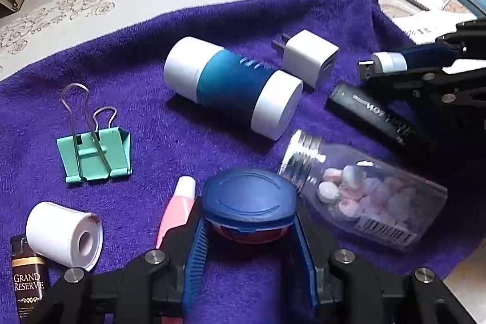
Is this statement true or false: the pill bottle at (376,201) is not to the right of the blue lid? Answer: false
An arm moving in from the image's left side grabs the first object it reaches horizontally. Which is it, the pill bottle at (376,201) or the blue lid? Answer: the blue lid
